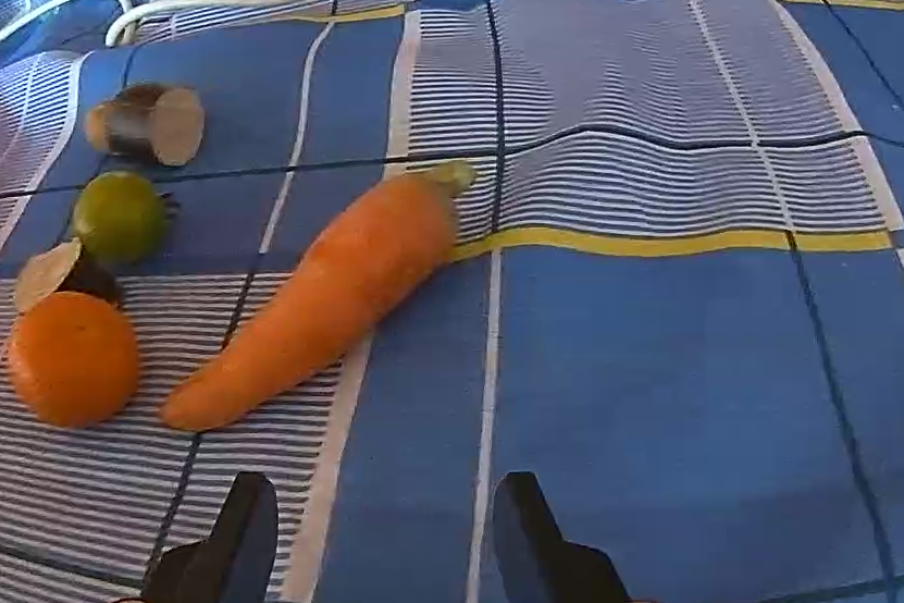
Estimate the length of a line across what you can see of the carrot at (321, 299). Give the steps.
Actual span ≈ 2.5 cm
Edge pixels: (295, 270), (359, 340)
Span in pixels = √((359 − 295)² + (340 − 270)²) = 95 px
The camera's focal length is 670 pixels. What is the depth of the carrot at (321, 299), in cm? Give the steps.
Depth = focal length × actual span ÷ span in pixels = 670 × 2.5 ÷ 95 = 17.6 cm
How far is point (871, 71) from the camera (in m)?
0.208
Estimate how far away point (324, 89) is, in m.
0.264
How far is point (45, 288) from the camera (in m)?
0.195
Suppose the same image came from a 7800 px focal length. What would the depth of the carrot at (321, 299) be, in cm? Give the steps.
Depth = focal length × actual span ÷ span in pixels = 7800 × 2.5 ÷ 95 = 205.3 cm
